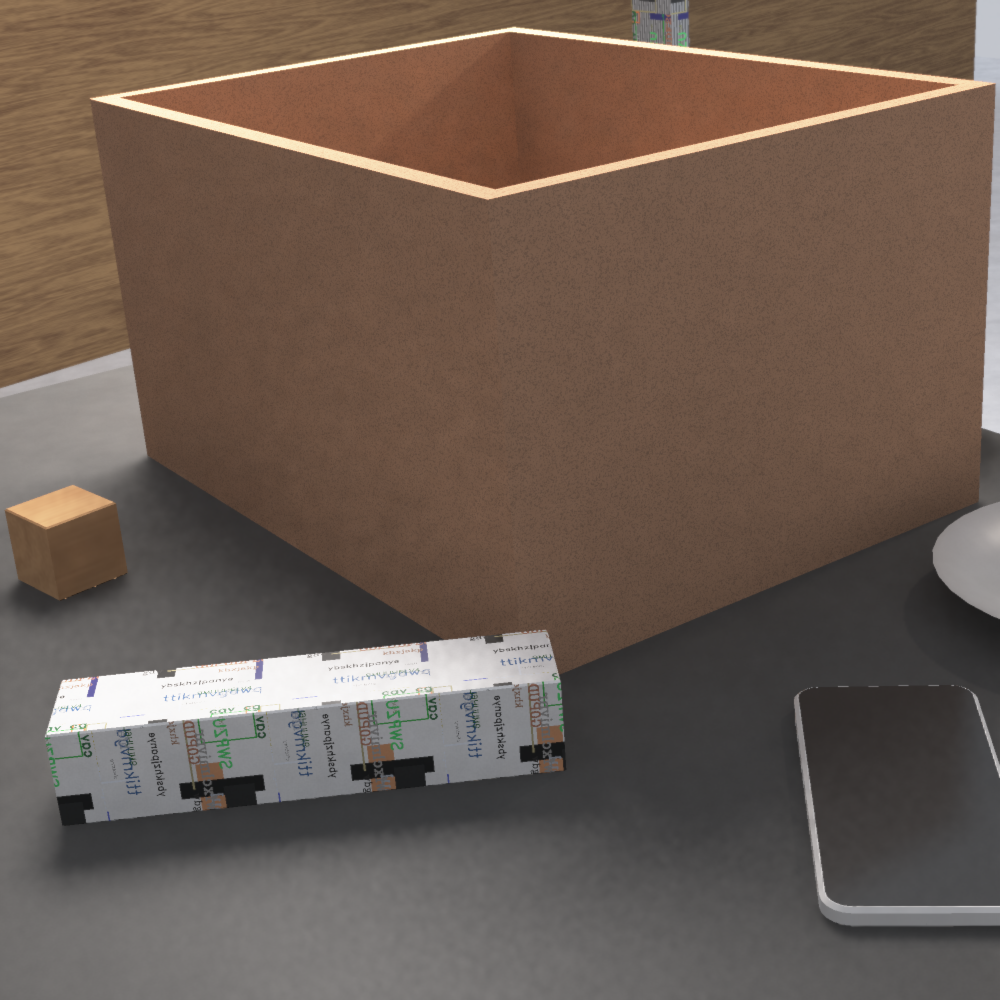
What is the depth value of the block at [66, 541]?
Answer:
87.3 cm
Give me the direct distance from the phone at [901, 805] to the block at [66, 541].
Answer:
44.7 cm
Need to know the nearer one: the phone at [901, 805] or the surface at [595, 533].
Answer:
the phone at [901, 805]
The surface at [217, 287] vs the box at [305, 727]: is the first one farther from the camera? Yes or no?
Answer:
yes
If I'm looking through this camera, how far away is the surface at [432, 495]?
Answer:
78.0 cm
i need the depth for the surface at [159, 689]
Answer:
69.5 cm
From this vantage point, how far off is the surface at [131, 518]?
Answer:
97.5 cm
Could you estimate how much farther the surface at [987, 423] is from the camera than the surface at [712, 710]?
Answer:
215.4 cm
